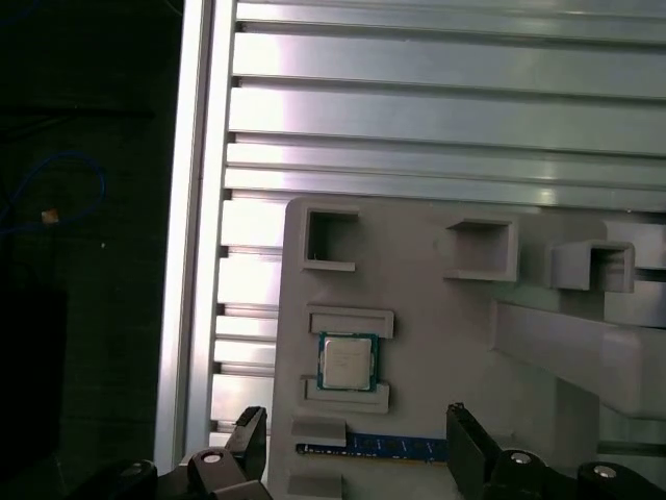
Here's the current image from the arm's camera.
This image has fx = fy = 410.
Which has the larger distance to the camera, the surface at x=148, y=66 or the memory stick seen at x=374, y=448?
The surface at x=148, y=66.

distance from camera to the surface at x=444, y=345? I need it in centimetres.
27.5 cm.

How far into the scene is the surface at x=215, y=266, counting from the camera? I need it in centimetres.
28.7 cm.

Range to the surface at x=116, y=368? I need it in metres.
1.151 m.

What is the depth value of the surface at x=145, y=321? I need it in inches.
45.6 in.

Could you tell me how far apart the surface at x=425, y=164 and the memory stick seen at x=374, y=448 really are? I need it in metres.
0.191 m.

